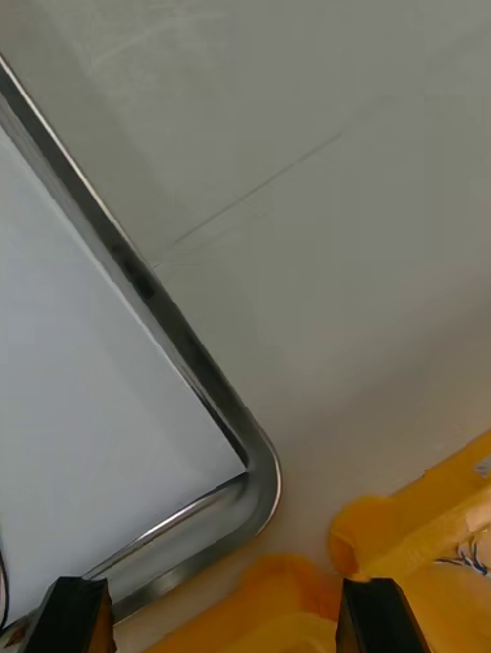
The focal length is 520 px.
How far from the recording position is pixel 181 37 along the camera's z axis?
26.1 cm

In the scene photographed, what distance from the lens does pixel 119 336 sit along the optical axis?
0.272 metres

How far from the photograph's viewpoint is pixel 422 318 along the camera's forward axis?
282 mm

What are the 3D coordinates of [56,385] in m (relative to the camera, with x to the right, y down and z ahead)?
(-0.102, 0.032, 0.273)

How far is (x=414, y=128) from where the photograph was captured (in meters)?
0.270

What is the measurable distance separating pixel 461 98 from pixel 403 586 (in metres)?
0.269

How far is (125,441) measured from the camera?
0.909ft

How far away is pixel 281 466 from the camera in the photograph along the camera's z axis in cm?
28.8

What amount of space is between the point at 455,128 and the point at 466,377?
0.132 metres

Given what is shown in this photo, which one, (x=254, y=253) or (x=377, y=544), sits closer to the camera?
(x=377, y=544)

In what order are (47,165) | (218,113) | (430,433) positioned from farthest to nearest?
(430,433) > (218,113) > (47,165)

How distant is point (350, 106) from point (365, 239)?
6.8 cm

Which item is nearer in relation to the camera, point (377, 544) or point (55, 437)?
point (377, 544)

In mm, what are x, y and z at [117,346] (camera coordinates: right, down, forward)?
(-68, 11, 272)

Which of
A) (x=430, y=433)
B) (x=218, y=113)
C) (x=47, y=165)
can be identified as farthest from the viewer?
(x=430, y=433)

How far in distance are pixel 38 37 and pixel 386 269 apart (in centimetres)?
21.4

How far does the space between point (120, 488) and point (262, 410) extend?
0.090 m

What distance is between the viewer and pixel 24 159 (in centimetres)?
26.1

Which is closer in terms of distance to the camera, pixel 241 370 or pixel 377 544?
pixel 377 544

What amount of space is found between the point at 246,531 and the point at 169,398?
3.11 inches

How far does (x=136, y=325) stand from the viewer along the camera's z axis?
27.1cm

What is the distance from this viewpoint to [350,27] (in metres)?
0.264

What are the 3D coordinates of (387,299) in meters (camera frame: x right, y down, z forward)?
(0.076, -0.014, 0.280)
